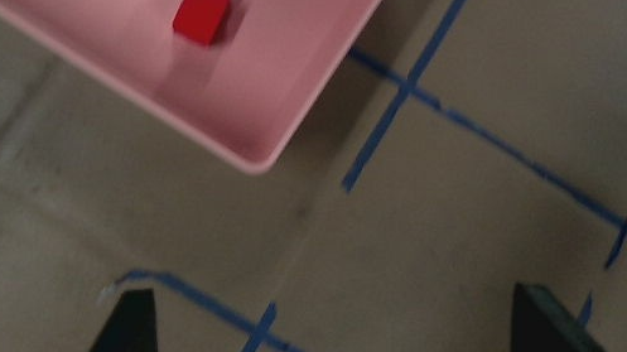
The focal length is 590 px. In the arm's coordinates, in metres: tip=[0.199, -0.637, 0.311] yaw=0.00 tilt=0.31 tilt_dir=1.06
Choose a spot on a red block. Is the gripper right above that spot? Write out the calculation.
Red block: at (205, 4)
Where the gripper would land: (245, 225)
Gap right in the image ≈ -0.032 m
Gap up in the image ≈ 0.169 m
Image right, in the arm's axes = (cos(yaw), sin(yaw)) = (cos(0.00), sin(0.00)) = (1.000, 0.000)
Image up, in the arm's axes = (-sin(yaw), cos(yaw)) = (0.000, 1.000)
Move = gap right * image right + gap up * image up = -0.032 * (1.000, 0.000) + 0.169 * (0.000, 1.000) = (-0.032, 0.169) m
New position = tip + move = (0.199, -0.637) + (-0.032, 0.169) = (0.167, -0.468) m
Length of the move = sqrt((-0.032)^2 + 0.169^2) = 0.172 m
Lined up (within 0.02 m)? 0.172 >= 0.02, so no
